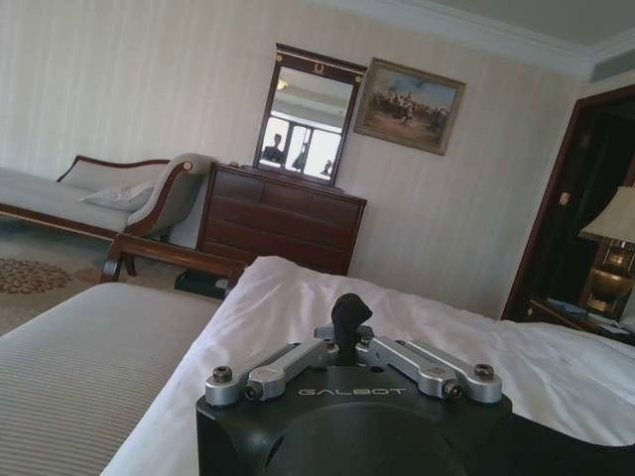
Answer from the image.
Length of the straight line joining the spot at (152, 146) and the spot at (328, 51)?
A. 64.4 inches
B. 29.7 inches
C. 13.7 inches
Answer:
A.
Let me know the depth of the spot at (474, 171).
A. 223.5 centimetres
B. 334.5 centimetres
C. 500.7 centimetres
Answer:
B.
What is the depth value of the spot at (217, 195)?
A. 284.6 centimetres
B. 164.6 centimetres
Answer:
A.
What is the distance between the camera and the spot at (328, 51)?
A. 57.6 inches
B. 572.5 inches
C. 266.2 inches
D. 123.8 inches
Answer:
D.
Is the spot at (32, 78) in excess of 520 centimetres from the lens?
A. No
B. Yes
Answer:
A.
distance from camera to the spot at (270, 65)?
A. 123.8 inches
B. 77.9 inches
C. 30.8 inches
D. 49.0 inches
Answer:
A.
